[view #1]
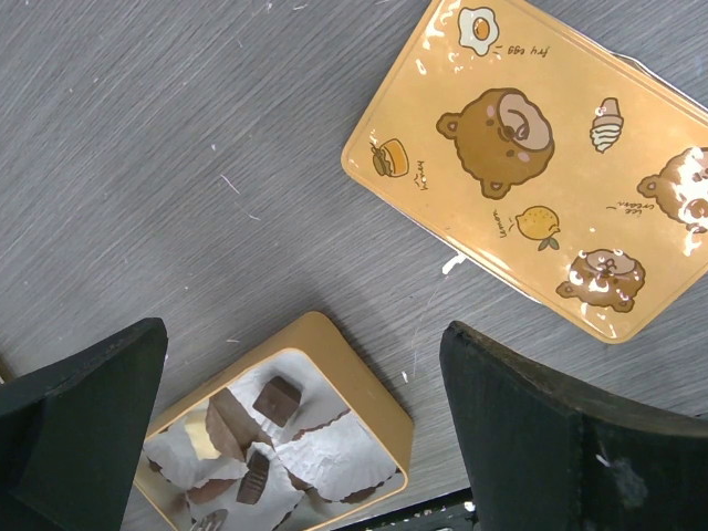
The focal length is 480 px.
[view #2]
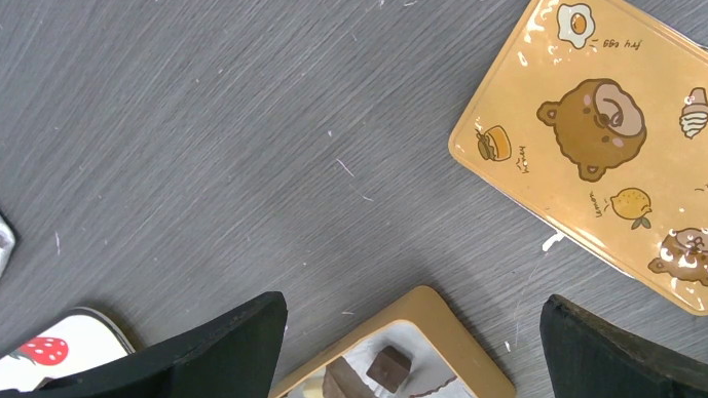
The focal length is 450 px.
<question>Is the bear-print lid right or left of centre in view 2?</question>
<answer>right</answer>
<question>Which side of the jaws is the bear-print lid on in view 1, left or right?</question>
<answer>right</answer>
